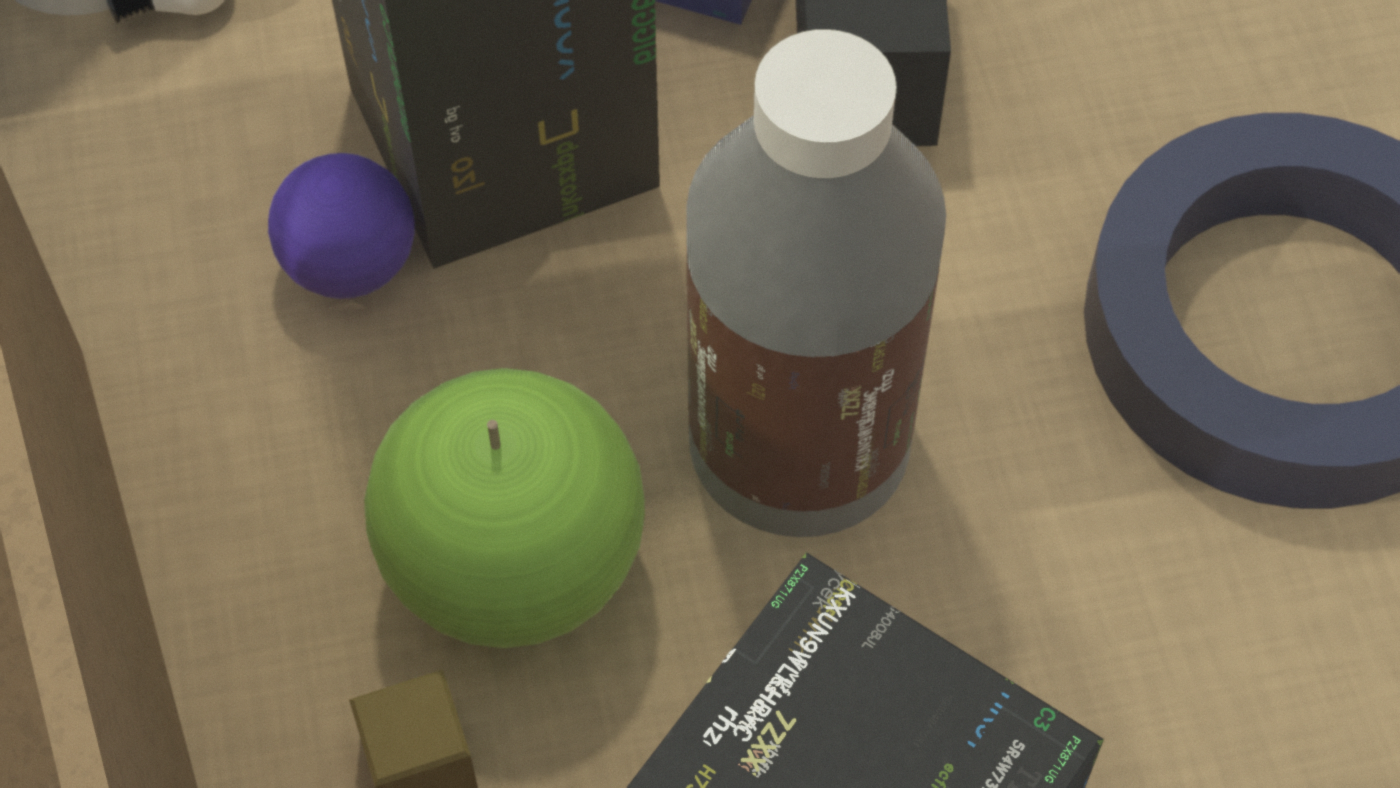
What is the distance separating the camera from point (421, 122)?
1.989 ft

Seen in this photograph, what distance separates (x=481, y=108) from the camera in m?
0.612

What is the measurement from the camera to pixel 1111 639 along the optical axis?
0.607 metres

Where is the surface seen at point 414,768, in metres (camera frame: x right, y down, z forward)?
(-0.068, 0.090, 0.564)

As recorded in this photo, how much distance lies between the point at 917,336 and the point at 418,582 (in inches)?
5.24

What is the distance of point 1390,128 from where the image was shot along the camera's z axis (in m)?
0.688

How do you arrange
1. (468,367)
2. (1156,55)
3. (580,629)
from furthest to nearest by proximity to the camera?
(1156,55), (468,367), (580,629)

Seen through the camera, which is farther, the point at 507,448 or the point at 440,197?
the point at 440,197

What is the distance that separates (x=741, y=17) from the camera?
27.72 inches

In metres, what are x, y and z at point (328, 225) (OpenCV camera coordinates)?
(-0.099, -0.045, 0.627)

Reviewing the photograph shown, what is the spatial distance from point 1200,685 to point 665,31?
25.2 cm

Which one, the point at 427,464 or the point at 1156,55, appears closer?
the point at 427,464

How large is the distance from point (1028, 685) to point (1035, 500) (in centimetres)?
5.3

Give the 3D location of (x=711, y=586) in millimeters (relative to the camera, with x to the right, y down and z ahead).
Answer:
(3, 50, 614)

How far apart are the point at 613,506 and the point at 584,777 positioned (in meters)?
0.071

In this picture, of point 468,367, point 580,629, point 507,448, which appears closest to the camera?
point 507,448

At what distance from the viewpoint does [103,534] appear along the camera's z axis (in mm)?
544

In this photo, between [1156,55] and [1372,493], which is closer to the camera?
[1372,493]

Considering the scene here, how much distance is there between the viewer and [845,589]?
17.16 inches

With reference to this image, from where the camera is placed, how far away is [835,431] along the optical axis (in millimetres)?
573

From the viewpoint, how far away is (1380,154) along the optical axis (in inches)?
25.75

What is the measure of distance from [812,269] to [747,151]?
3.0cm

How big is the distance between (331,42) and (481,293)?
0.101 meters
